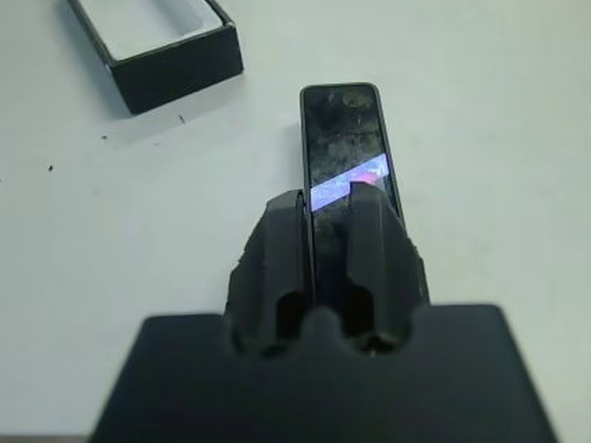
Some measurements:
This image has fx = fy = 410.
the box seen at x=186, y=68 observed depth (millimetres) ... 162
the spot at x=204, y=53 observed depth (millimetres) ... 161
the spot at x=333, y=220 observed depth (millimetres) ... 113
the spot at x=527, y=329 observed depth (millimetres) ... 110
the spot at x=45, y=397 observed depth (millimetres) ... 112
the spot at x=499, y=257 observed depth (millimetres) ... 122
